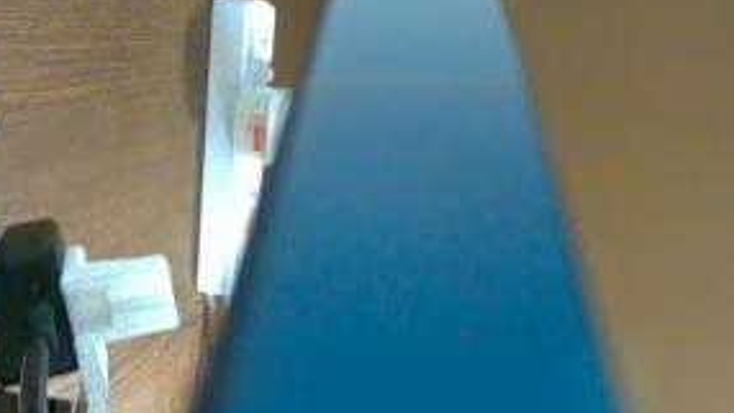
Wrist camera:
### How far off is the spot at pixel 630,288 from whoever took this picture, in inches?
roughly 35.7 inches

### Quick one: depth of the spot at pixel 180,193, in inches?
roughly 21.7 inches

### For this image, determine the depth of the spot at pixel 632,373. (Unit: inches)
roughly 36.3 inches

